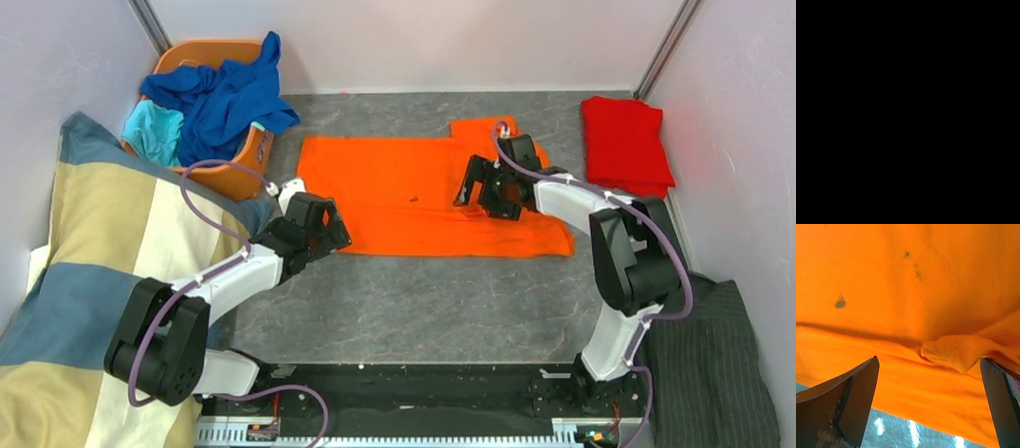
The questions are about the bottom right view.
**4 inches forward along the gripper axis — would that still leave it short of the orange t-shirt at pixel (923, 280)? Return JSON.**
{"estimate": false}

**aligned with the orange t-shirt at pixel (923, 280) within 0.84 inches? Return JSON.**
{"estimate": false}

